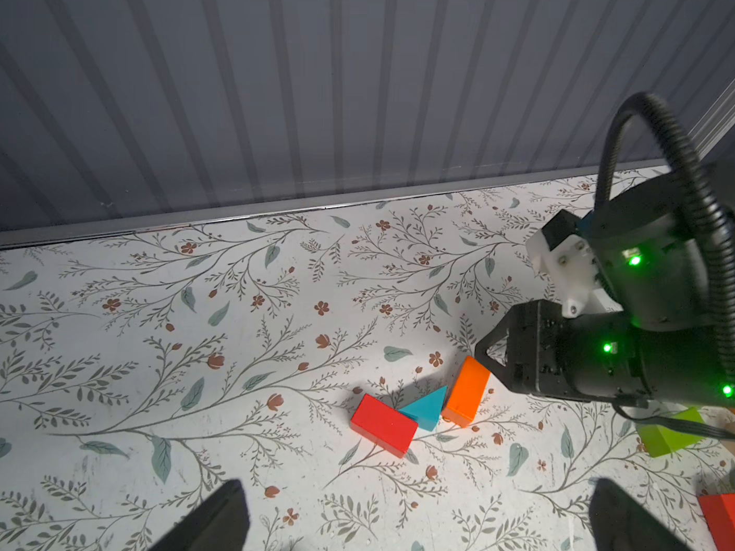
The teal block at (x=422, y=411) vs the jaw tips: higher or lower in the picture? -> The teal block at (x=422, y=411) is higher in the picture.
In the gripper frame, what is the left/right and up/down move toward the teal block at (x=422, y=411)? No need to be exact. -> It's 0.01 metres right and 0.15 metres down.
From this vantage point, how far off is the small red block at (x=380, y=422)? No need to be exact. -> Approximately 0.33 metres.
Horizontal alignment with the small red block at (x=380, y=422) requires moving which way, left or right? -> The answer is left.
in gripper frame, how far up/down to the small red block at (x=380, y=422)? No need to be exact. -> You'd move 0.16 metres down.
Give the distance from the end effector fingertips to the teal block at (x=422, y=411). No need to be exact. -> About 0.24 metres straight-line.
